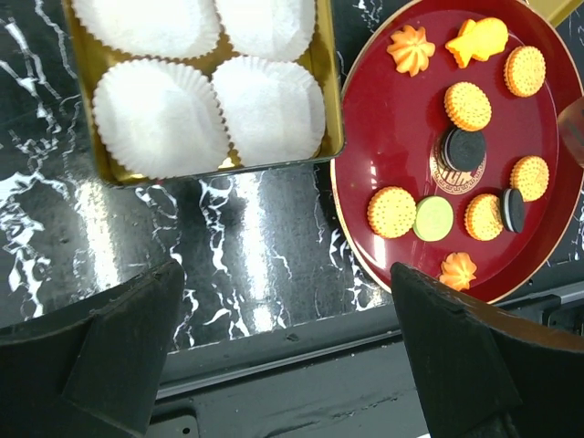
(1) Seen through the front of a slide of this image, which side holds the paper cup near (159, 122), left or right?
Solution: left
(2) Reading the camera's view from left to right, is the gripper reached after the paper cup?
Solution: yes
